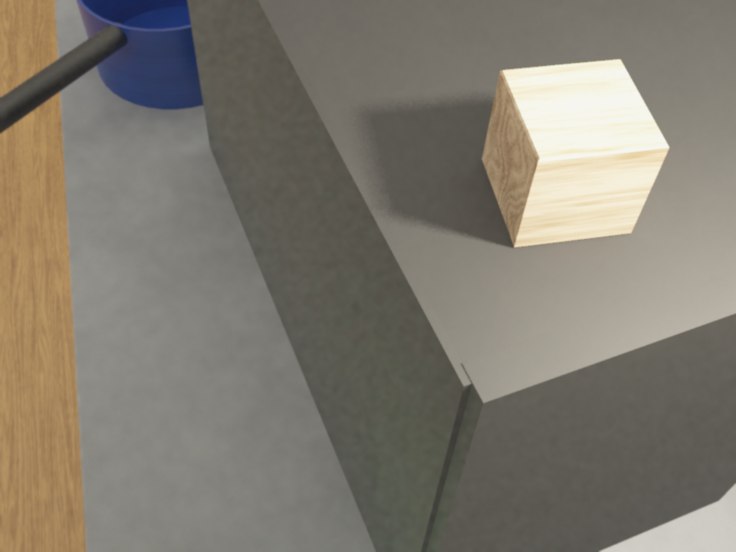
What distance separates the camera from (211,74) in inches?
26.31

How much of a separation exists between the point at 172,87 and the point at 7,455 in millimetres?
991

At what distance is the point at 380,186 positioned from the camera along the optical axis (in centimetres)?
36.6

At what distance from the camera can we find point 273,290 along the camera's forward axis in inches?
26.88

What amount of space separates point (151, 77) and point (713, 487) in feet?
1.955

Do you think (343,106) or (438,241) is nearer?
(438,241)

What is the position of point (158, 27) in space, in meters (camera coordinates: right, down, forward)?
(-0.224, -0.265, 0.904)

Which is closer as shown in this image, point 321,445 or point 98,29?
point 321,445

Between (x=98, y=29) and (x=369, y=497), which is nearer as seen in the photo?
(x=369, y=497)

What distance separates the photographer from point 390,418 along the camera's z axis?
42.9cm

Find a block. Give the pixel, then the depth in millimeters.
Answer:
(570, 152), 311 millimeters

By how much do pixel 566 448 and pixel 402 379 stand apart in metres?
0.079

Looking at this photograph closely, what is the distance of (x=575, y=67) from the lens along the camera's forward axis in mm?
340

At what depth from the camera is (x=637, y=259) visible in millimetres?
347

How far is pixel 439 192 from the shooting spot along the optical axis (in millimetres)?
366

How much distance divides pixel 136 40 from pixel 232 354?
1.020 feet

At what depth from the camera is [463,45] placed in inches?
16.79

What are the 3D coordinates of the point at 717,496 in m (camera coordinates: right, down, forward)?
(0.247, 0.156, 0.597)
